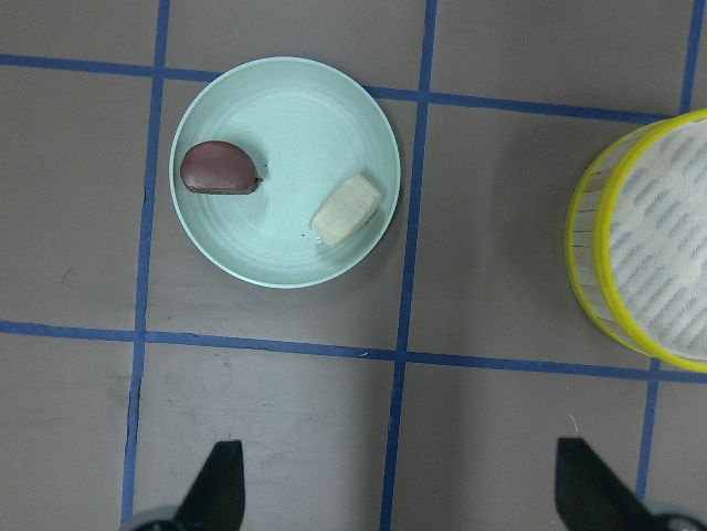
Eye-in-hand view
how much further does the gripper need to advance to be level with the brown bun at pixel (221,169)
A) 0.129 m
B) 0.279 m
Answer: B
how much distance between gripper fingers and the cream bun at pixel (346,209)
A) 0.598 m
B) 1.257 m
C) 2.642 m
D) 0.284 m
Answer: D
Is the brown bun at pixel (221,169) left or right of the robot hand?
A) right
B) left
Answer: B
What's the vertical misalignment between the gripper heading and the brown bun at pixel (221,169), seen in the wrist cam?
A) down by 0.110 m
B) up by 0.110 m
Answer: B
